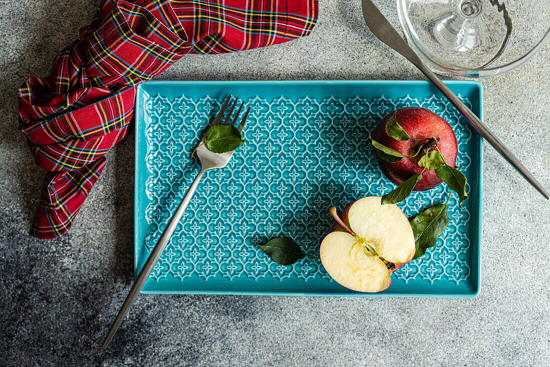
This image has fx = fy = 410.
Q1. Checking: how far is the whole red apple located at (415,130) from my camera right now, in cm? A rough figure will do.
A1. 28

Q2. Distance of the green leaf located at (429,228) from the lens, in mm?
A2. 306

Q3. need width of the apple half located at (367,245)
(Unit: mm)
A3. 68

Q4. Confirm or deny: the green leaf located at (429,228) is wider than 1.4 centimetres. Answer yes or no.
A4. Yes

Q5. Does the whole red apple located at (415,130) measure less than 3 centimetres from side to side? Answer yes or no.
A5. No

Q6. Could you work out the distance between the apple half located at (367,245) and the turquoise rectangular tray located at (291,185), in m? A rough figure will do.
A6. 0.07

